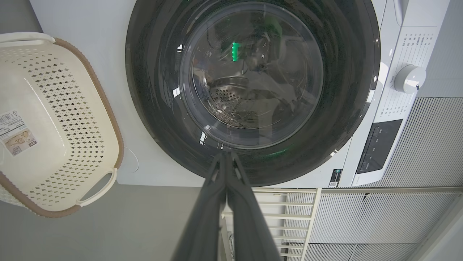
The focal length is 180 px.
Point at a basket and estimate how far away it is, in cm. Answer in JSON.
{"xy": [62, 148], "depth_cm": 42.0}
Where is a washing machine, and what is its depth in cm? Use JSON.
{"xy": [279, 82], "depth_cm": 39.4}
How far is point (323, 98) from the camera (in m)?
0.357
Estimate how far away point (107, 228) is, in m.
0.551
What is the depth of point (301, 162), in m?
0.399
